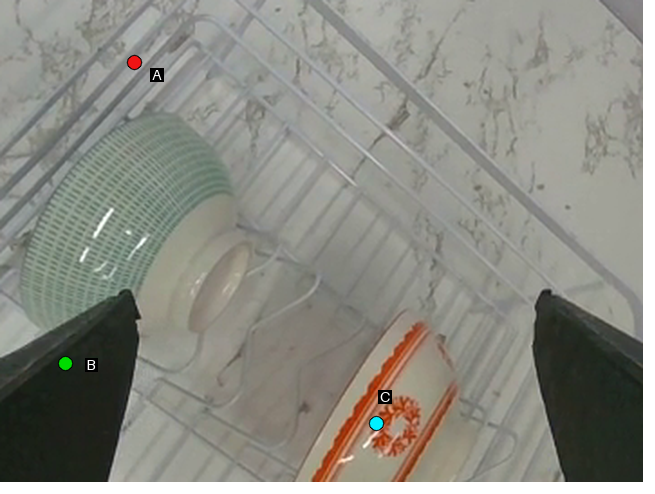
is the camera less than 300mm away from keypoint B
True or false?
true

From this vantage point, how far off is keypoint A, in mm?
410mm

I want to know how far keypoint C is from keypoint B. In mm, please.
205mm

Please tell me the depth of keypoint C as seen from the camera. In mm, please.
301mm

